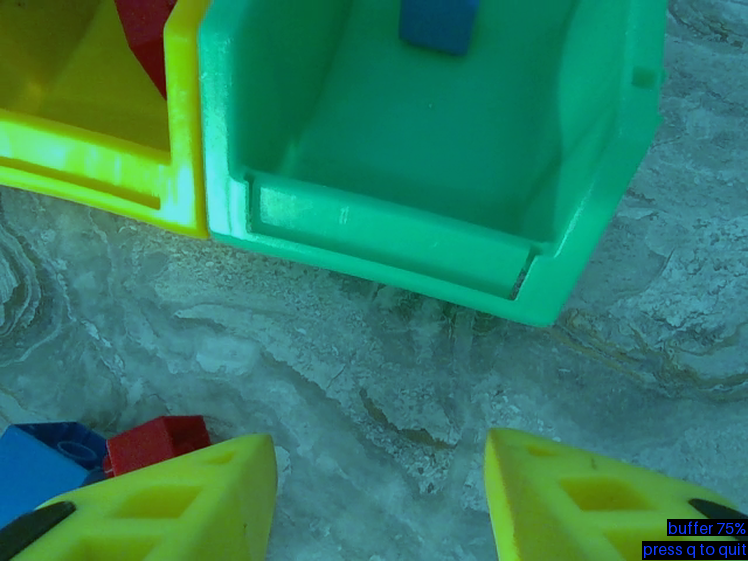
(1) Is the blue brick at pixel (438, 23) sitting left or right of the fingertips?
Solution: right
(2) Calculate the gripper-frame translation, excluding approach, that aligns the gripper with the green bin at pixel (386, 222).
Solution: right 0.3 cm, then up 2.7 cm
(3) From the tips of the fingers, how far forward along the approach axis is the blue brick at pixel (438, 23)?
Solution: 15.1 cm
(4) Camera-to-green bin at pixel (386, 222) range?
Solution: 14.3 cm
